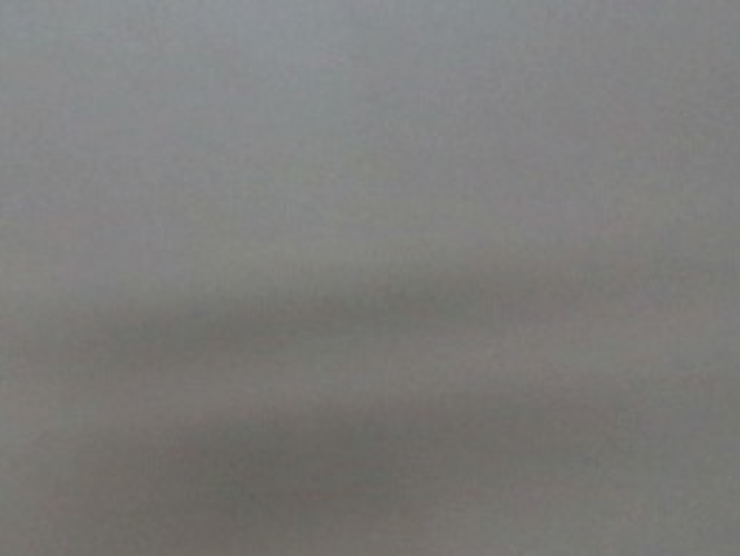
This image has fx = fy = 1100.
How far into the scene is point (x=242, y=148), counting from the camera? 55.5 cm from the camera.
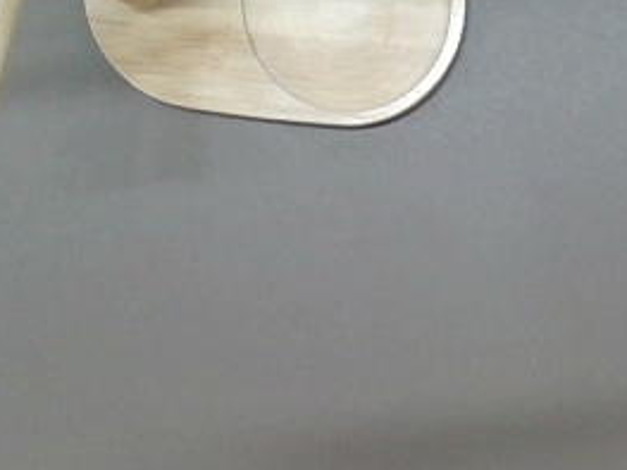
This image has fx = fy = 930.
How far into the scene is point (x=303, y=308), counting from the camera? 57.6 cm from the camera.
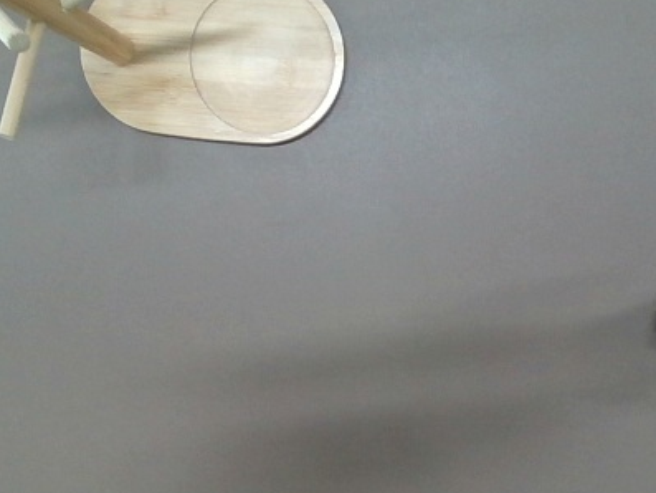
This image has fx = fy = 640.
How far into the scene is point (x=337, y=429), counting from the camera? 57.7 cm from the camera.
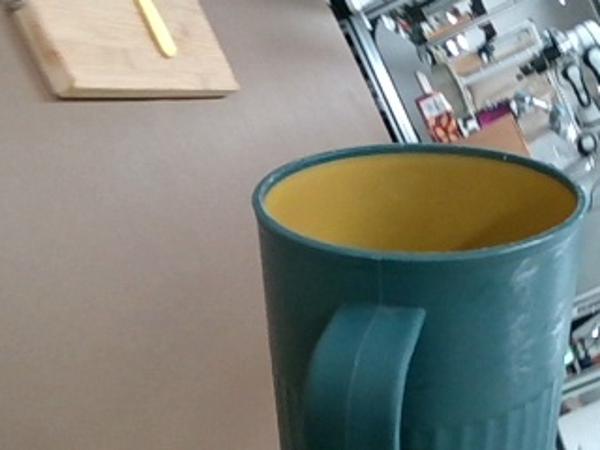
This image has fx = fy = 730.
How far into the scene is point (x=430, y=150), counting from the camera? 21.0 cm from the camera.
